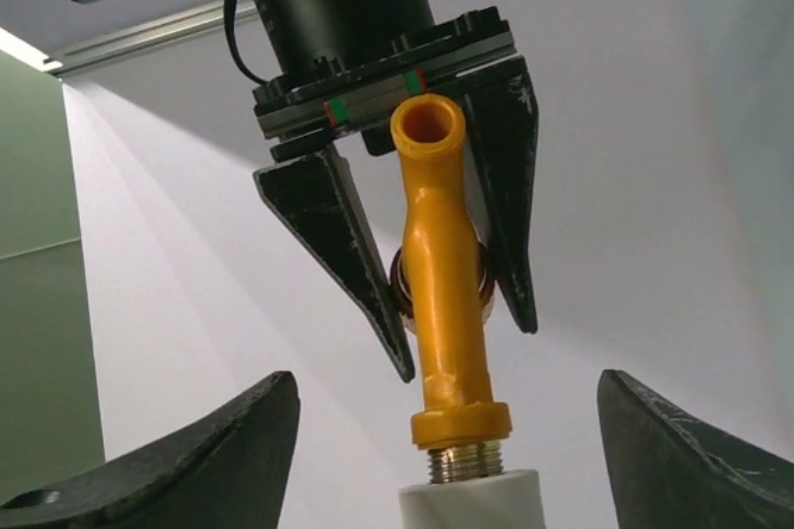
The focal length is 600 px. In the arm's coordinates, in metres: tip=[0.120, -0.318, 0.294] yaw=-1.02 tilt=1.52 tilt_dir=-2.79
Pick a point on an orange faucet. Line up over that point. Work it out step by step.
Orange faucet: at (447, 290)
Going straight down, the gripper lands: right of the picture
Offset right in the picture ≈ -0.006 m
Offset up in the picture ≈ -0.028 m
Picture right, in the arm's axes = (cos(yaw), sin(yaw)) = (cos(-1.02), sin(-1.02)) = (0.523, -0.852)
Picture up, in the arm's axes = (-sin(yaw), cos(yaw)) = (0.852, 0.523)
Move = offset right × picture right + offset up × picture up = -0.006 × (0.523, -0.852) + (-0.028) × (0.852, 0.523) = (-0.027, -0.010) m
New position = tip + move = (0.120, -0.318) + (-0.027, -0.010) = (0.093, -0.328) m
Length of the move = √((-0.027)² + (-0.010)²) = 0.029 m
Lined up already (within 0.02 m)? 0.029 ≥ 0.02, so no
